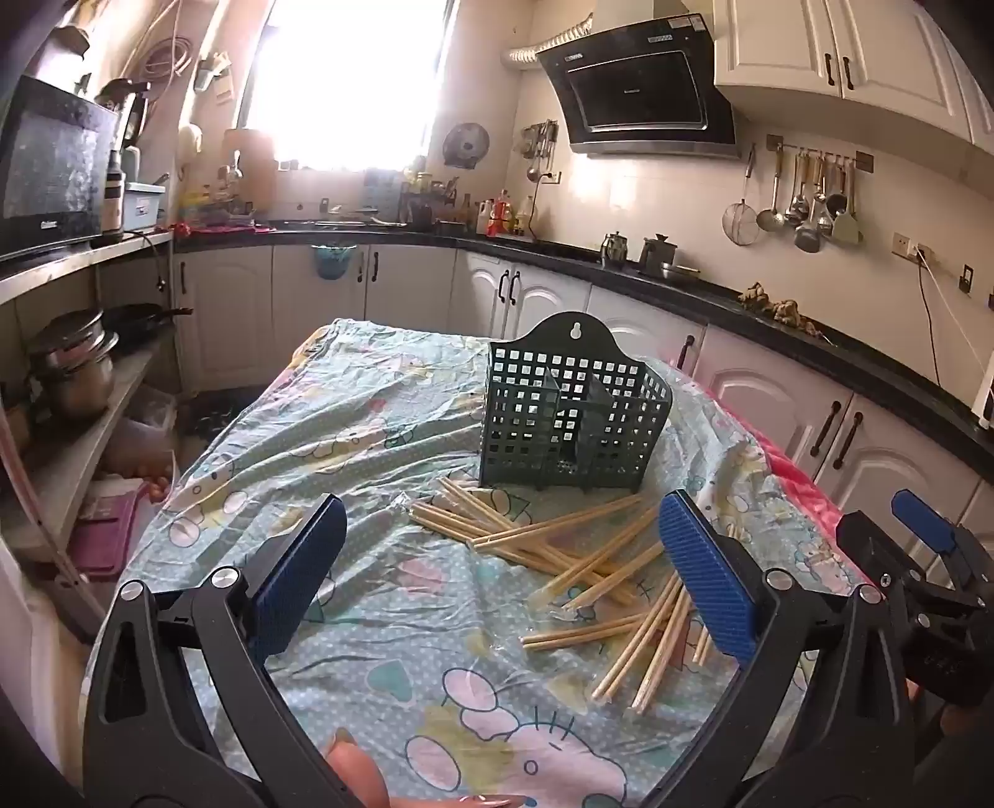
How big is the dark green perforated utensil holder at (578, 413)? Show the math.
Real size: about 17.6 cm
Edge pixels: (573, 485), (583, 312)
Size in pixels = sqrt((583 - 573)^2 + (485 - 312)^2) = 173 px
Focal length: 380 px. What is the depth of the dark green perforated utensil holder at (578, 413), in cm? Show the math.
Distance = focal length * real size / size in pixels = 380 * 17.6 / 173 = 38.7 cm
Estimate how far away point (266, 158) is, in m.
1.390
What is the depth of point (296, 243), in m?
1.259
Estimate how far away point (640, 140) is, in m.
1.281
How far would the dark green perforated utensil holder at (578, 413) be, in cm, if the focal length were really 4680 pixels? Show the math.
Distance = focal length * real size / size in pixels = 4680 * 17.6 / 173 = 476.1 cm
